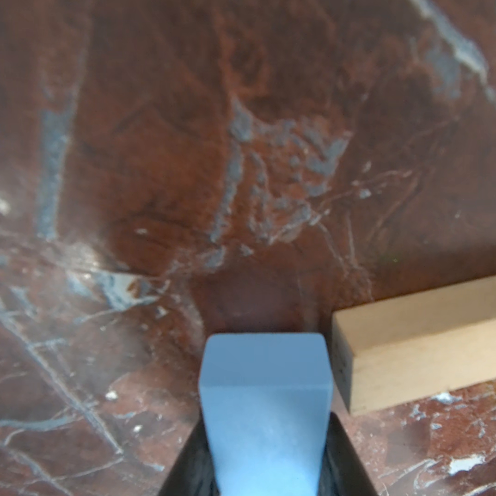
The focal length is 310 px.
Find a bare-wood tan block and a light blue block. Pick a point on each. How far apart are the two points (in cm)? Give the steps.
Bare-wood tan block: at (416, 345), depth ≈ 7.5 cm
Light blue block: at (265, 376), depth ≈ 6.8 cm
Offset in the image plane ≈ 3.6 cm
Depth offset = 7.5 − 6.8 = 0.7 cm
Straight-line distance = √(offset in the image plane² + depth offset²) = √(3.6² + 0.7²) = 3.7 cm
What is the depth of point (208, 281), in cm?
7.2
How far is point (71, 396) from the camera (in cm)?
8.1
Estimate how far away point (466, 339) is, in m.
0.077
